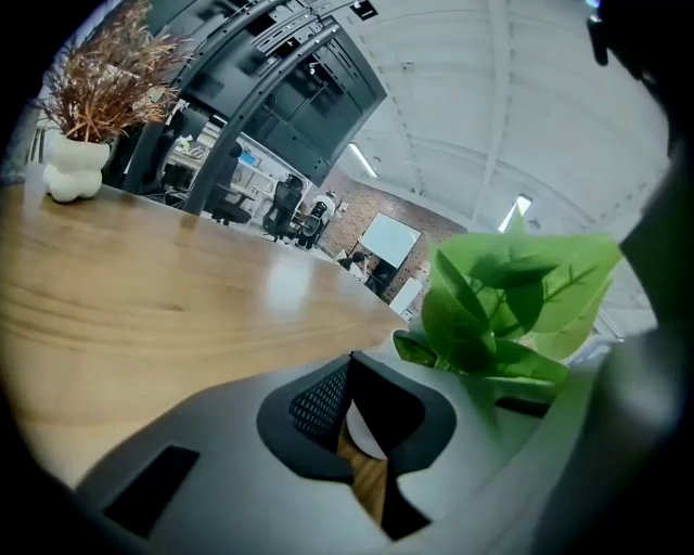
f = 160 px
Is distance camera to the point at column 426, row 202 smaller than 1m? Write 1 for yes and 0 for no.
0
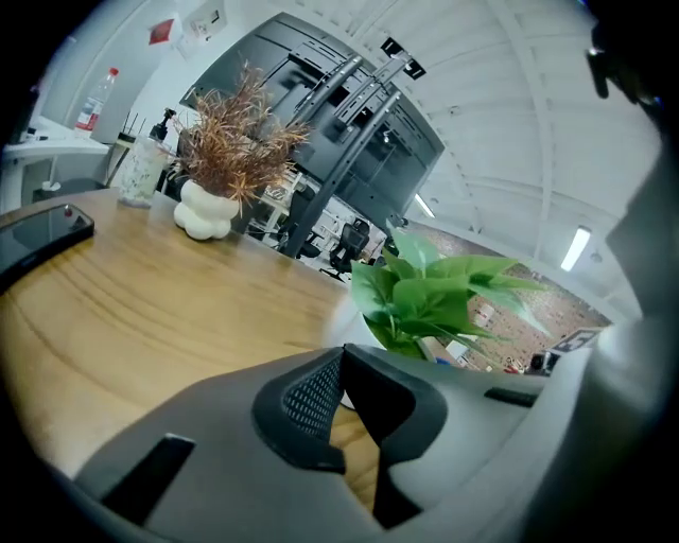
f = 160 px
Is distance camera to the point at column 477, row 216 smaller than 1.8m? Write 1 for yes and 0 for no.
0
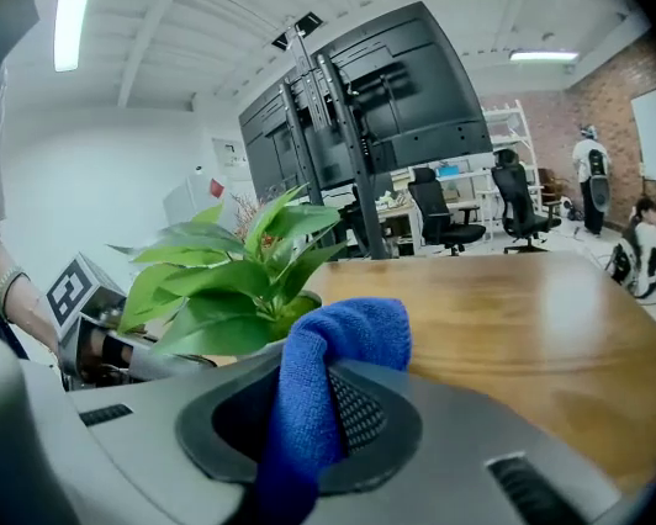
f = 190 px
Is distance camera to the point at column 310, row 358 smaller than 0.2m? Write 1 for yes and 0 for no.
1
